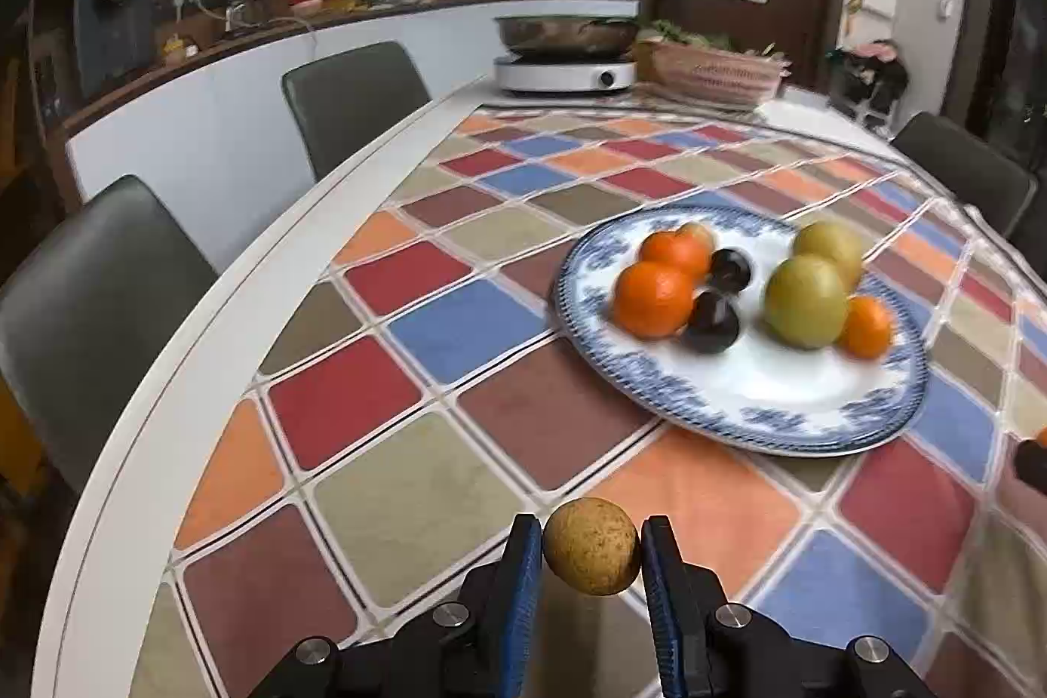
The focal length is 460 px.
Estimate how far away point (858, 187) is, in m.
0.436
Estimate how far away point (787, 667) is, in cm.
6.4
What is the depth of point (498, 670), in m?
0.070
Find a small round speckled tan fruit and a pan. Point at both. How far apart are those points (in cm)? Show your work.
Small round speckled tan fruit: at (593, 546), depth ≈ 11.3 cm
Pan: at (566, 35), depth ≈ 53.9 cm
Gap in the image plane ≈ 61.4 cm
Depth gap = 53.9 − 11.3 = 42.6 cm
Straight-line distance = √(gap in the image plane² + depth gap²) = √(61.4² + 42.6²) = 74.7 cm
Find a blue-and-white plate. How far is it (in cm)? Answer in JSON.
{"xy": [808, 420], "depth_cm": 18.6}
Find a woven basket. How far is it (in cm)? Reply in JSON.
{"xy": [717, 73], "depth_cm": 55.0}
